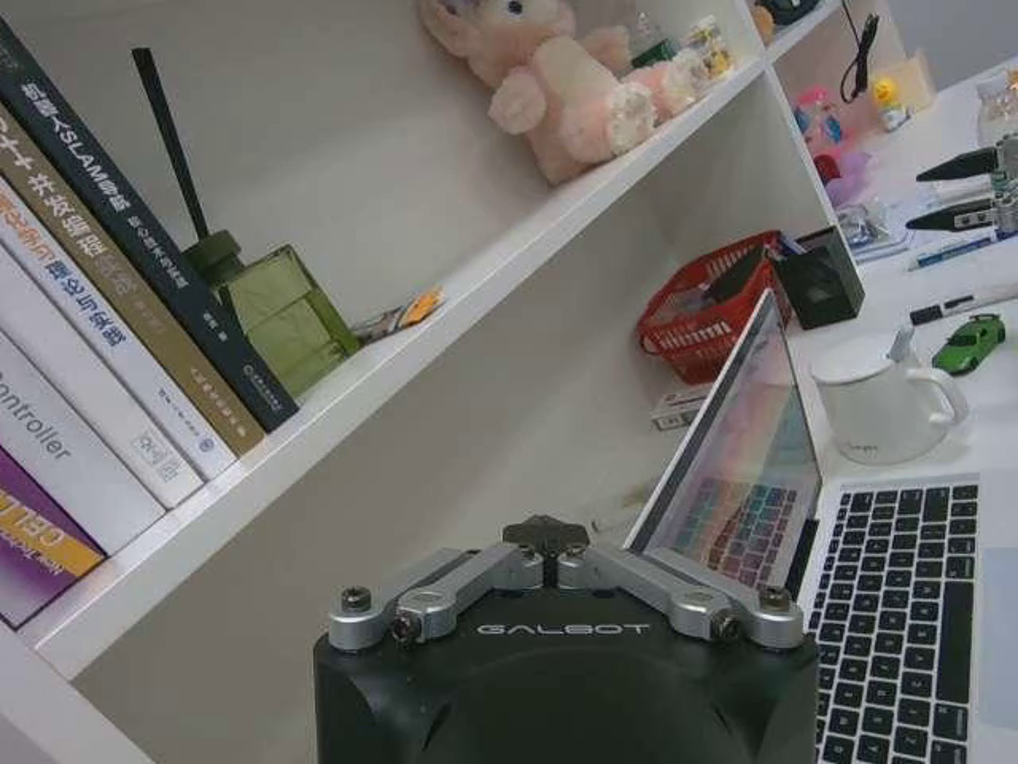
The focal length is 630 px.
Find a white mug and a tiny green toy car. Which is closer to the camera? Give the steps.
White mug: pixel (880, 400), depth: about 53.7 cm
Tiny green toy car: pixel (969, 343), depth: about 62.4 cm
Comparison: 53.7 < 62.4
Answer: white mug
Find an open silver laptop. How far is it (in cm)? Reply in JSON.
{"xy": [748, 463], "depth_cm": 42.9}
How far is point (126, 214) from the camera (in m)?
0.314
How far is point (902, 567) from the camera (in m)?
0.454
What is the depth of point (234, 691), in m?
0.475
